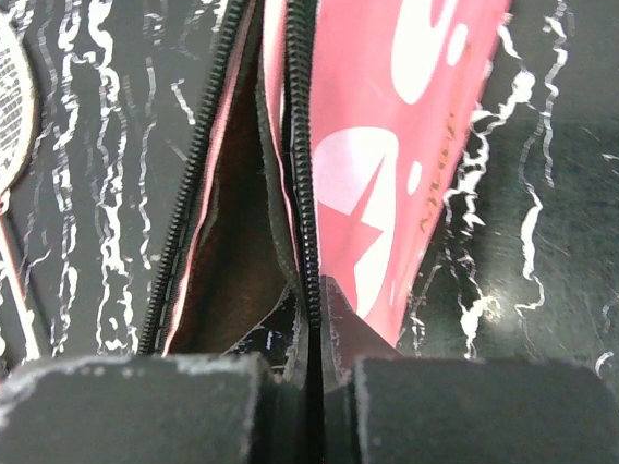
Camera-to-spot at column 563, row 184 range? Give it in millimeters.
Answer:
275
Measure the straight-line distance from the spot at column 50, row 89 to the spot at column 563, row 184. Give it in millimeters.
Answer:
470
what is distance of the spot at column 20, row 82 to the camera
Give it in millimeters.
Answer:
440
Depth of the spot at column 488, row 209 from the viewer? Give it in millimeters.
Answer:
291
Am I right that the spot at column 525, row 29 is closer to the camera than the spot at column 50, row 89, or not? Answer yes or no.
Answer:
yes
How far into the scene is the spot at column 495, row 182, counting from the camera? Give it in millimeters.
Answer:
290
How far into the scene is the spot at column 56, row 350, counting from the camera? Give it in millimeters.
Answer:
431
